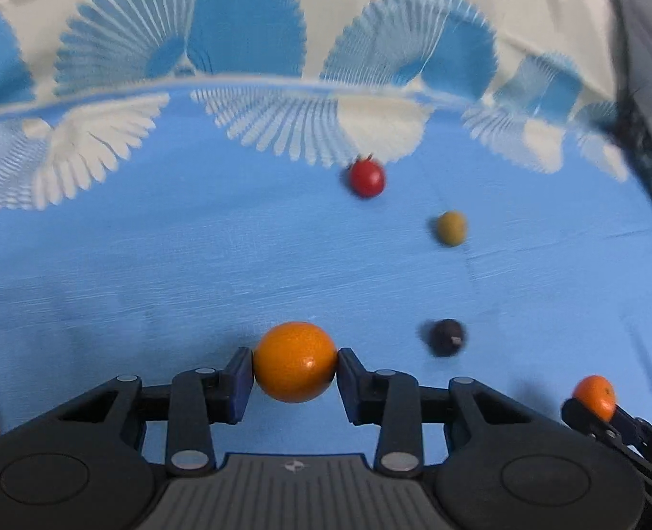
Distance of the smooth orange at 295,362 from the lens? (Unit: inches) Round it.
approx. 5 in

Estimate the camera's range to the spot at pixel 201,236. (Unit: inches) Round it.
approx. 9 in

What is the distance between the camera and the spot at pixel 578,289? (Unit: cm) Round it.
approx. 31 cm

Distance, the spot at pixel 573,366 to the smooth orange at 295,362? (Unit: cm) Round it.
approx. 27 cm

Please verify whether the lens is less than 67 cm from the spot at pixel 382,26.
yes

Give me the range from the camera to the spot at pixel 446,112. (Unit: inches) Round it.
approx. 16 in

